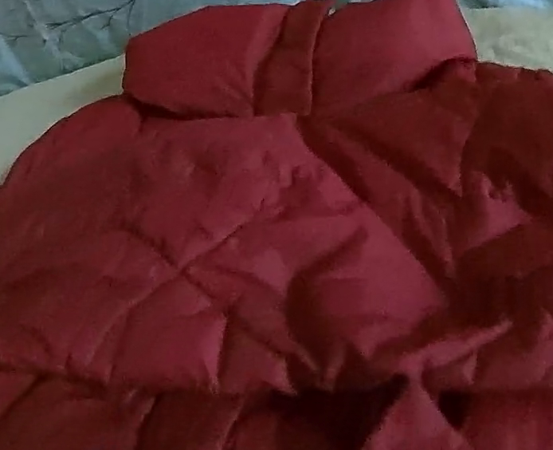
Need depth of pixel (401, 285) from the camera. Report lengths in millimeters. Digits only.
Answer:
192
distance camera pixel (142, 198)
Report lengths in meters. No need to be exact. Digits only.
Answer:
0.24
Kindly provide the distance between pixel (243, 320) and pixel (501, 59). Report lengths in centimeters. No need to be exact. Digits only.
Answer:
30
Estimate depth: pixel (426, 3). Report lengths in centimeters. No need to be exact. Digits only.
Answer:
31
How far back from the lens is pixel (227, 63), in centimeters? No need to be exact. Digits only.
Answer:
34
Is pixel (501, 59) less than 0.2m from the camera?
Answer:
no
